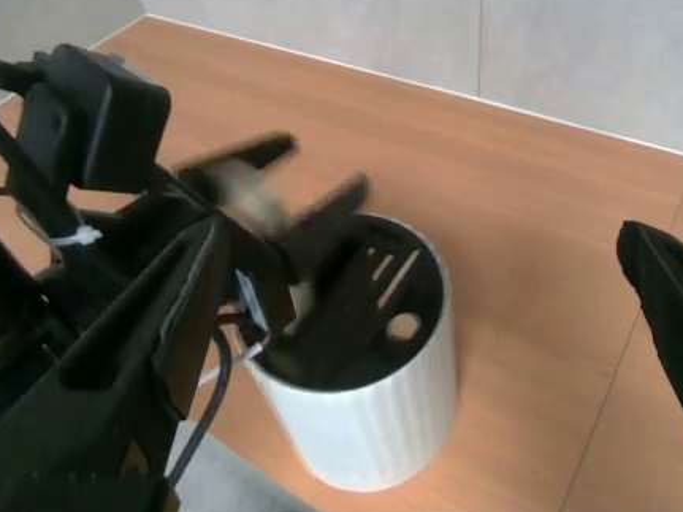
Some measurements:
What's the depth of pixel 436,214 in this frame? 25.7 in or so.
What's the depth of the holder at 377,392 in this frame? 12.7 in or so.
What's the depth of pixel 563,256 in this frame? 22.4 in or so.
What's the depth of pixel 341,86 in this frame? 32.8 in or so.
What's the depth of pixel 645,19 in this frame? 20.4 in or so.
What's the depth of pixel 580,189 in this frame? 24.6 in or so.
